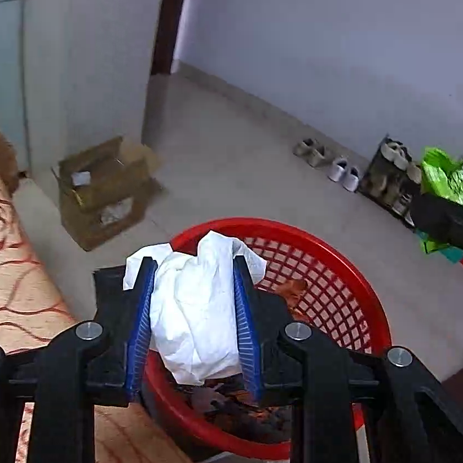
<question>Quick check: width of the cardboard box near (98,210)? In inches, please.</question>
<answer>Approximately 14.1 in.</answer>
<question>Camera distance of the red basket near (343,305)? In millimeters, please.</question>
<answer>Approximately 278 mm.</answer>
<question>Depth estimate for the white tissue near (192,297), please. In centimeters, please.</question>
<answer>The white tissue near (192,297) sits about 10.2 cm away.</answer>
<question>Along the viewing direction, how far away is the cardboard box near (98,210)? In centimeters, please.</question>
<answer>98.6 cm.</answer>
